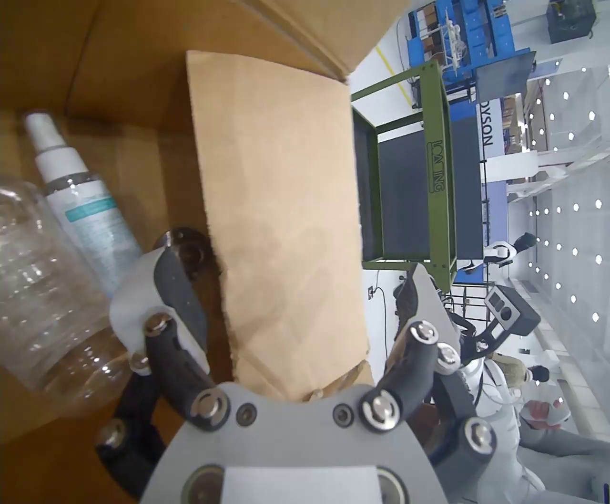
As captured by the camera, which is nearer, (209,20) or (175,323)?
(175,323)

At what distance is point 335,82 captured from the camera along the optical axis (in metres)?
0.170

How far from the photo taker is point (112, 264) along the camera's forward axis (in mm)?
153

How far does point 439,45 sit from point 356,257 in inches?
221.20

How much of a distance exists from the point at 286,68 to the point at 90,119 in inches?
6.31

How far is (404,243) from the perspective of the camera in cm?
116.4

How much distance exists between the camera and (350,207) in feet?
0.638

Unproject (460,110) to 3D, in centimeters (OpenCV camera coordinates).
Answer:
(293.0, -260.5, 387.9)

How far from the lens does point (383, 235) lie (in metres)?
1.227

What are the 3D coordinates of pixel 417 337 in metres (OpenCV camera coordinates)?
(0.042, 0.029, 0.078)

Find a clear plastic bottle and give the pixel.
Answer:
[33,296]

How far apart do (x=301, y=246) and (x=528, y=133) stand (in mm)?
7115

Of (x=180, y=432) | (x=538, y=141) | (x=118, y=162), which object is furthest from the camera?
(x=538, y=141)

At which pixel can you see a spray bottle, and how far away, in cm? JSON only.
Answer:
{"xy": [81, 201], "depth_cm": 13.9}

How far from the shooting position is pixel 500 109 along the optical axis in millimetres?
4379

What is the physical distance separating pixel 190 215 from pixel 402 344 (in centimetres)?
22.8

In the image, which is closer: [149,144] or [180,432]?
[180,432]

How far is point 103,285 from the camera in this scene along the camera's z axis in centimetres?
15.3

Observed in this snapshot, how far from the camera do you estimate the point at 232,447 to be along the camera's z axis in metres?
0.051
